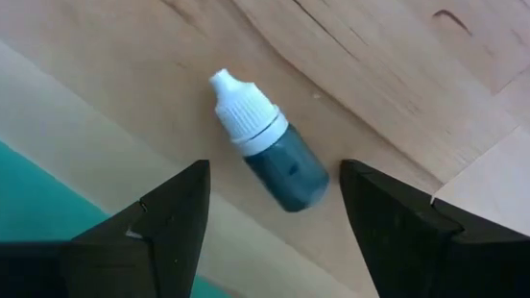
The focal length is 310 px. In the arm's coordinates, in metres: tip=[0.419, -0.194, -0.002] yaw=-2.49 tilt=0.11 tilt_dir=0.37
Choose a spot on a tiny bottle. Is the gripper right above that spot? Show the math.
Tiny bottle: pixel (268, 148)
Spot straight below the gripper: (282, 176)
Error right in the image ≈ -0.005 m
Error up in the image ≈ 0.015 m
Image right, in the arm's axes = (cos(yaw), sin(yaw)) = (cos(-2.49), sin(-2.49)) = (-0.795, -0.606)
Image up, in the arm's axes = (-sin(yaw), cos(yaw)) = (0.606, -0.795)
Move = error right × image right + error up × image up = -0.005 × (-0.795, -0.606) + 0.015 × (0.606, -0.795) = (0.013, -0.009) m
Goal = tip + move = (0.419, -0.194) + (0.013, -0.009) = (0.432, -0.203) m
Distance to move = √(0.013² + (-0.009)²) = 0.016 m
Lined up (within 0.02 m)? 0.016 < 0.02, so yes
